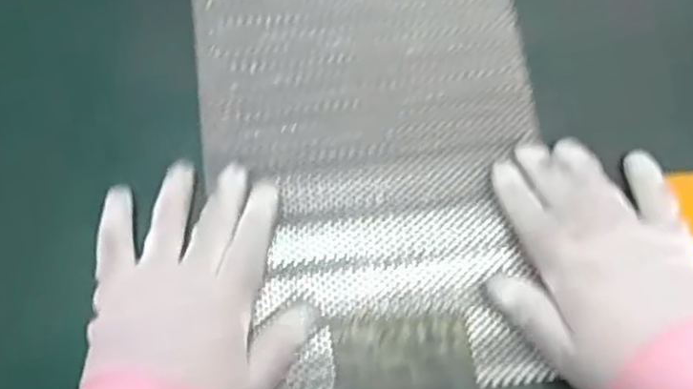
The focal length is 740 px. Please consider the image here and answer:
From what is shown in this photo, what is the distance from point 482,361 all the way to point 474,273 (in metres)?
0.048

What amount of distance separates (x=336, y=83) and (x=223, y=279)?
5.48 inches

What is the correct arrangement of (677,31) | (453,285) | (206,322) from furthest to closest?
(677,31)
(453,285)
(206,322)

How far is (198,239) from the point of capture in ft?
1.345

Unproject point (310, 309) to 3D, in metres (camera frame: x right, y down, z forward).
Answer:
(-0.021, 0.063, 0.417)

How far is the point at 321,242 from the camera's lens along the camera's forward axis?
16.86 inches

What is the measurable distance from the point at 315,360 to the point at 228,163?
0.121 m

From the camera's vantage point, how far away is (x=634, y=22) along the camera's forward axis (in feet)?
1.779

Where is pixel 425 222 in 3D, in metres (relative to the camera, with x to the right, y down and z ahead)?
(0.045, 0.016, 0.437)

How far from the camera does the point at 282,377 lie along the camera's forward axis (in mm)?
394

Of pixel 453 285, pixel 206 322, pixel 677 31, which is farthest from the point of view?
pixel 677 31

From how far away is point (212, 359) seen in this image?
375 millimetres

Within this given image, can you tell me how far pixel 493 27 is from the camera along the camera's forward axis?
18.09 inches

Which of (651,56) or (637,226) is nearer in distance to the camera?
(637,226)

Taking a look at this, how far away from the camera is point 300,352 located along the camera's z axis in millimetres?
410

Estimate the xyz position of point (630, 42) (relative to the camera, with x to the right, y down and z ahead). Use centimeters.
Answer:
(20.5, -11.1, 54.6)

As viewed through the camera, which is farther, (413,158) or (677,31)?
(677,31)

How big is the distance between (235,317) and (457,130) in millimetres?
171

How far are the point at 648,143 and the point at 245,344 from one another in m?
0.329

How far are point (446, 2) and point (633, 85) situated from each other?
6.69 inches

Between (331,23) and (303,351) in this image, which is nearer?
(303,351)

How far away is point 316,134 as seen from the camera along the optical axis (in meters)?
0.442

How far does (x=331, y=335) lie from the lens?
417 mm
